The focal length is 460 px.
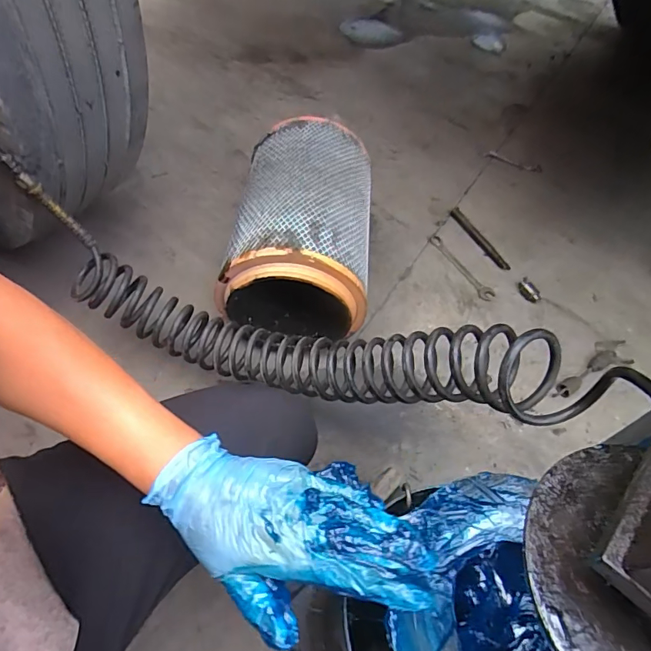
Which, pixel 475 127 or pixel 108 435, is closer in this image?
pixel 108 435

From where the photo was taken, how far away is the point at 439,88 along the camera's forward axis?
1568 millimetres

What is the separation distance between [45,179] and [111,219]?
0.45m

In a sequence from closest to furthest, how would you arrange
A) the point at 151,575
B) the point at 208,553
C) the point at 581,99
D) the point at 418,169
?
the point at 208,553, the point at 151,575, the point at 418,169, the point at 581,99

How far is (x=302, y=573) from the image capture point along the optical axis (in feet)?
1.00

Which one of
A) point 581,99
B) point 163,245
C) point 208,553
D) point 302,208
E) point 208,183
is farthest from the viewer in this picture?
point 581,99

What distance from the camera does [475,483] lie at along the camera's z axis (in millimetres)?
352

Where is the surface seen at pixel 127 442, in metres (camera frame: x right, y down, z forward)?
(-0.150, 0.089, 0.346)

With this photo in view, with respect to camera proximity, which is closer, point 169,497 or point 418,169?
point 169,497

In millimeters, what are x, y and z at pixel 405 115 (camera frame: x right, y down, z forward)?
(260, -680, 1479)

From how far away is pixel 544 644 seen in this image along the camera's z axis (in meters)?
0.31

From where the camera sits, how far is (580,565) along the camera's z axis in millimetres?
191

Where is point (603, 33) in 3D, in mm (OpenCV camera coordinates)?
(1145, -1202, 1884)

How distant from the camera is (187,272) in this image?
3.440 ft

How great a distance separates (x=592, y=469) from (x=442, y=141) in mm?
1416

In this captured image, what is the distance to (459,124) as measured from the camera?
4.869 ft

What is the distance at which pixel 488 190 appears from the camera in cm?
132.9

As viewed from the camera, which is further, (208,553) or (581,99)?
(581,99)

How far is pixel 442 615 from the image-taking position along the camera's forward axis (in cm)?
30.7

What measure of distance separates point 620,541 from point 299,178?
79.0 cm

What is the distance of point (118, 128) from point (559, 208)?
1138mm

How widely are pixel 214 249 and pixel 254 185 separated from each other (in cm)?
22.6

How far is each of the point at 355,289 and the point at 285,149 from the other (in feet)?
1.17
